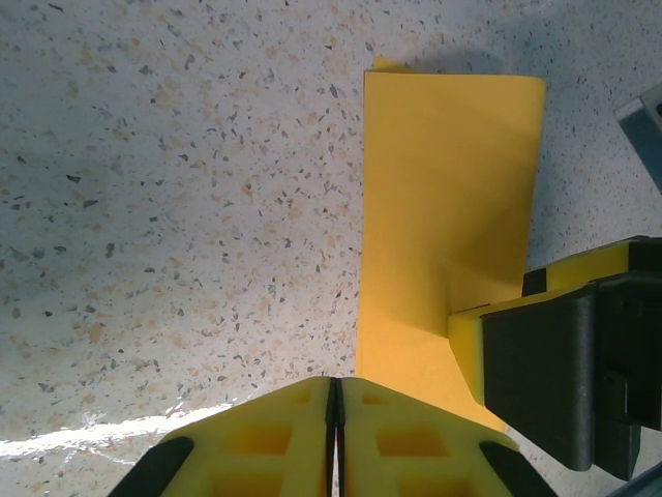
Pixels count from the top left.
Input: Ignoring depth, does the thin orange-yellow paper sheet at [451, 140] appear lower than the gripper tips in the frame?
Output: No.
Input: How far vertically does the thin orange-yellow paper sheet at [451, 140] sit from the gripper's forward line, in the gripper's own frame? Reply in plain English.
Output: 33 mm up.
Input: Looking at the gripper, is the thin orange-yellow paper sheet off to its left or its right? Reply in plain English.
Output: I'd say right.
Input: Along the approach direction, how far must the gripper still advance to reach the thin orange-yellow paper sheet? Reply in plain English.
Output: About 119 mm along the axis.
